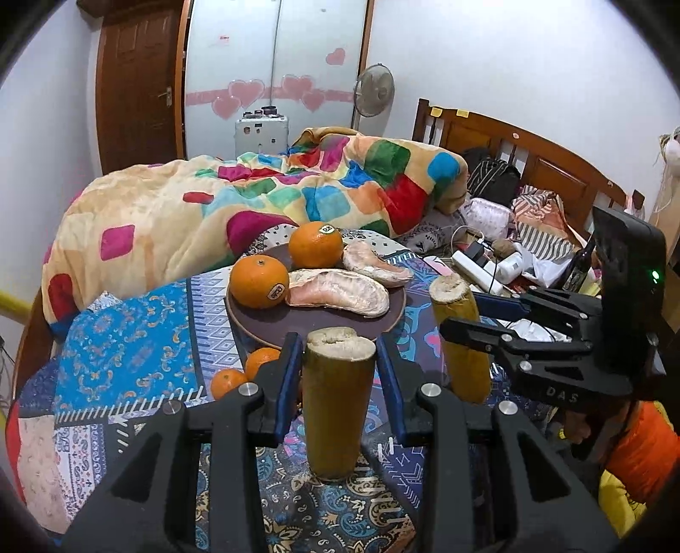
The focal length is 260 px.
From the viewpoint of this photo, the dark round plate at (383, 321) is 25.4 centimetres away.
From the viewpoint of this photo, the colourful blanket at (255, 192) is 64.9 centimetres away.
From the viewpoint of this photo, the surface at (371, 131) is 194.3 centimetres away.
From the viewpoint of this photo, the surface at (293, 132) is 188.7 centimetres away.
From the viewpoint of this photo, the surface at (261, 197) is 60.9 centimetres away.
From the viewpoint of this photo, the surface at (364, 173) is 76.9 centimetres away.
